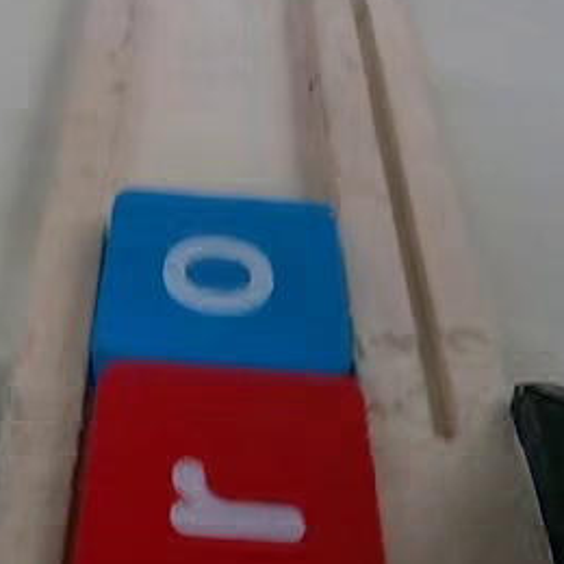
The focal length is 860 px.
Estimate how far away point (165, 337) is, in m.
0.100
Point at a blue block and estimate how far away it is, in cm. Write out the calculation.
Pixel: (213, 280)
Edge pixels: (100, 284), (343, 284)
Size in the image = 343 − 100 = 243 px
Physical size ≈ 3.0 cm
Distance = focal length × physical size ÷ size in the image = 860 × 3.0 ÷ 243 = 10.6 cm
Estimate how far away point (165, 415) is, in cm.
9.3
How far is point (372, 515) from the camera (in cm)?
8.7
